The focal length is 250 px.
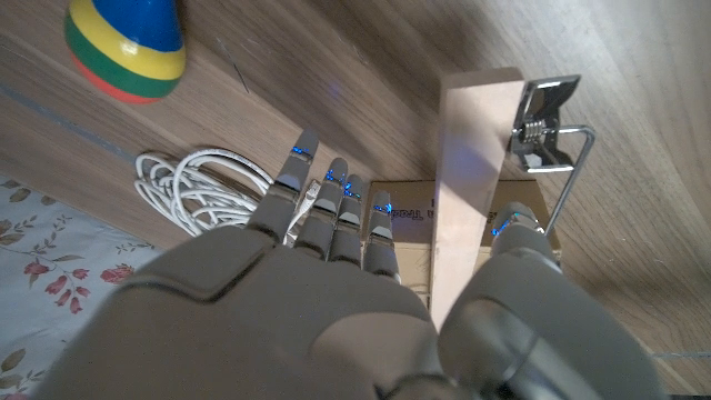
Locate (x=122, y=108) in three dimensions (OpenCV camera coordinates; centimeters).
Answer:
(-21.9, -8.6, 23.5)

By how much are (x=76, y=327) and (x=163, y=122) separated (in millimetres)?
401

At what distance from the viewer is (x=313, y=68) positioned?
178 millimetres

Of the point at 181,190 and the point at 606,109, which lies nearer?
the point at 606,109

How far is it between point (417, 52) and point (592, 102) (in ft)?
0.394

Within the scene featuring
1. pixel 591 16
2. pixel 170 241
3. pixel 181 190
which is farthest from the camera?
pixel 170 241

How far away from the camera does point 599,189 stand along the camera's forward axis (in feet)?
0.679

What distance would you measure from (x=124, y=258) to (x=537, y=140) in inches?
25.23

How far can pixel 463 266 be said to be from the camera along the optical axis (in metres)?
0.169

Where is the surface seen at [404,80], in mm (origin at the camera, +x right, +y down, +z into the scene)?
(37, -82, 173)

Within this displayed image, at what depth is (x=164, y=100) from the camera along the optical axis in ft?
0.719

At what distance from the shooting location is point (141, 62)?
0.488 ft

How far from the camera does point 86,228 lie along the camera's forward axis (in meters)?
0.453

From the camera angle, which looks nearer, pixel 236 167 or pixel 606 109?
pixel 606 109

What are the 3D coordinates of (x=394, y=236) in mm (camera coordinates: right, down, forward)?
(35, 23, 200)

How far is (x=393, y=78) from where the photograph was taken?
0.174 metres

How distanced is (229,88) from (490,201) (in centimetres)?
20.6

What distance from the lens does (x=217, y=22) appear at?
16.8 centimetres

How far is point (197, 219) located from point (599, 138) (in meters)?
0.409

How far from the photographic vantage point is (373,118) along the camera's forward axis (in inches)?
7.78

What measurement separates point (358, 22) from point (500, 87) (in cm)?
10.5

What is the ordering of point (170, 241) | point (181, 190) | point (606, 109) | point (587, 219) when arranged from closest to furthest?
point (606, 109) < point (587, 219) < point (181, 190) < point (170, 241)

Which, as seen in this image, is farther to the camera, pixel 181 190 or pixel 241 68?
pixel 181 190
